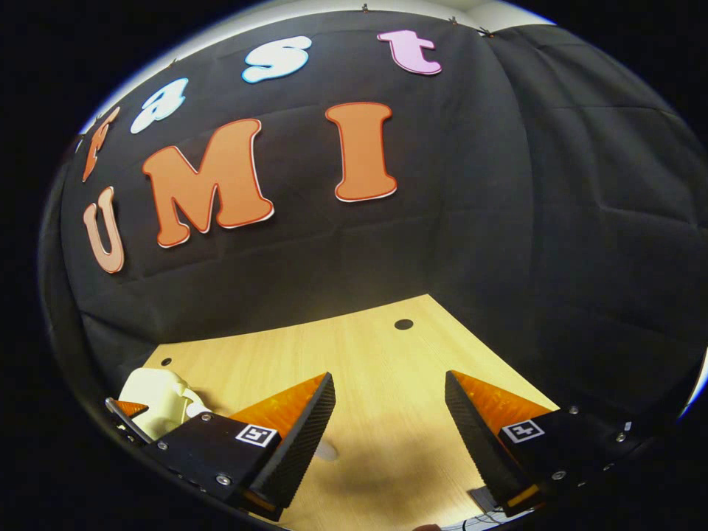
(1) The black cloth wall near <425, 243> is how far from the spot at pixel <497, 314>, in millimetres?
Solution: 390 mm
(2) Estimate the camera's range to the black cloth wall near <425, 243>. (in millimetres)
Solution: 679 mm
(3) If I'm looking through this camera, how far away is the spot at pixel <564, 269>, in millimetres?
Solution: 470 mm
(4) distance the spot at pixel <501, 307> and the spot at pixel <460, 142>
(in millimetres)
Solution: 624 mm
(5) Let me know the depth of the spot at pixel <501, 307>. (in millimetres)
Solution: 681 mm
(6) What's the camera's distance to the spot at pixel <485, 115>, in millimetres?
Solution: 481 mm
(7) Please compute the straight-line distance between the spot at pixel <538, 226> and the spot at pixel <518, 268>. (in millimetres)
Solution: 168 mm
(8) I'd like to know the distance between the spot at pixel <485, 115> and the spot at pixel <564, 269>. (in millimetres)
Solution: 565 mm
